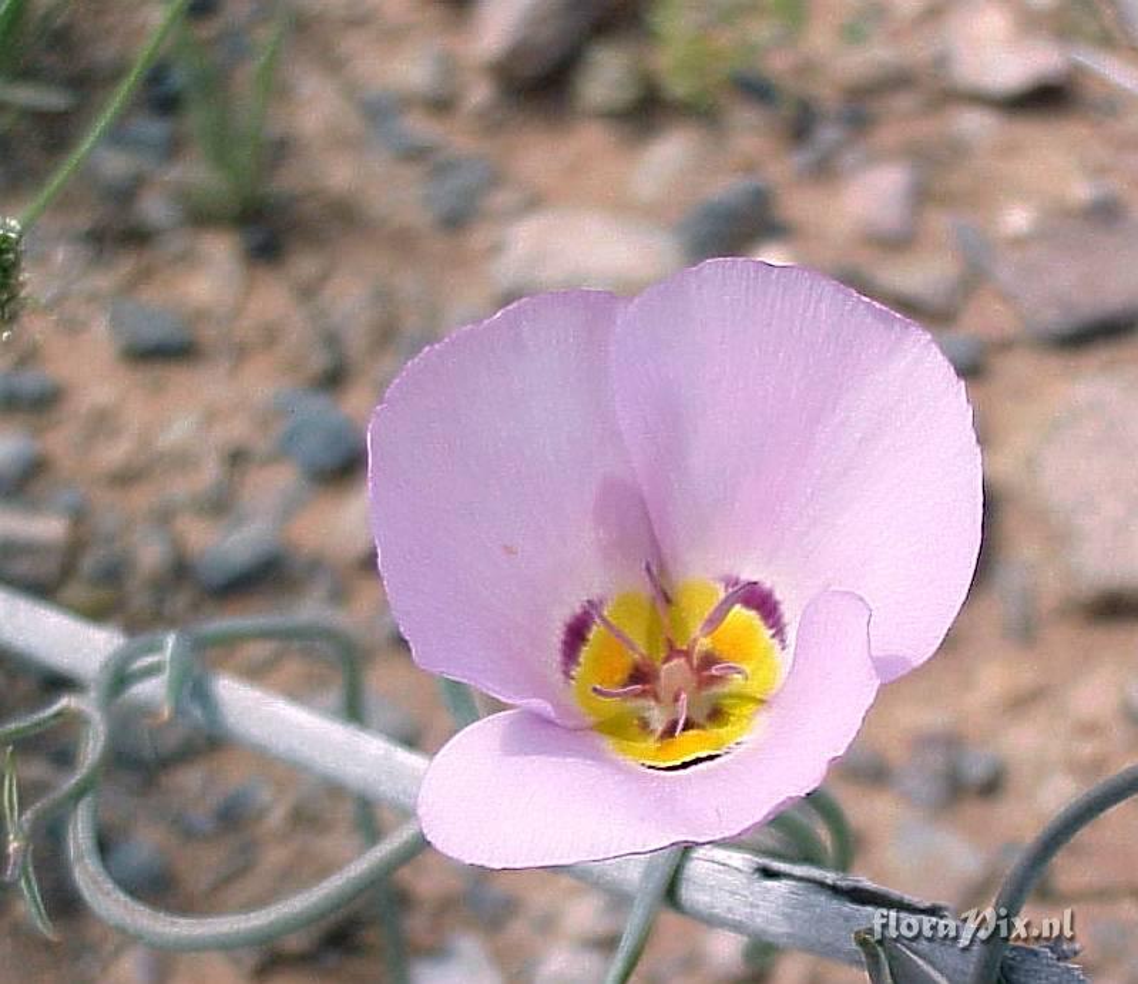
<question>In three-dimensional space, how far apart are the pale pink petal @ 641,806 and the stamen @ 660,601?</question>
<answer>approx. 3.3cm</answer>
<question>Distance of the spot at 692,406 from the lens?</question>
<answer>approx. 16.3cm</answer>
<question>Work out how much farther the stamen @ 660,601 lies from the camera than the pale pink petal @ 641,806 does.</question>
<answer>approx. 3.0cm</answer>
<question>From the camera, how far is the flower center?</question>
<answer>approx. 17.6cm</answer>
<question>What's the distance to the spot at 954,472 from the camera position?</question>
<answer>approx. 15.2cm</answer>
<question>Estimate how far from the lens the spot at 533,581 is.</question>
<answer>approx. 16.5cm</answer>
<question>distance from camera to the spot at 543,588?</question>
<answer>approx. 16.7cm</answer>
